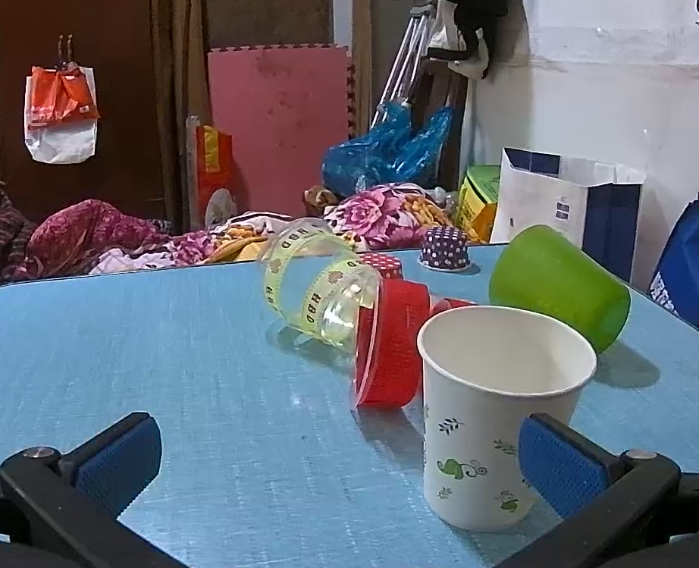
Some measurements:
blue table pixel: [157, 359]
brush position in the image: not found
the surface at [697, 267] → the white paper cup at pixel [498, 419] length: 0.674 meters
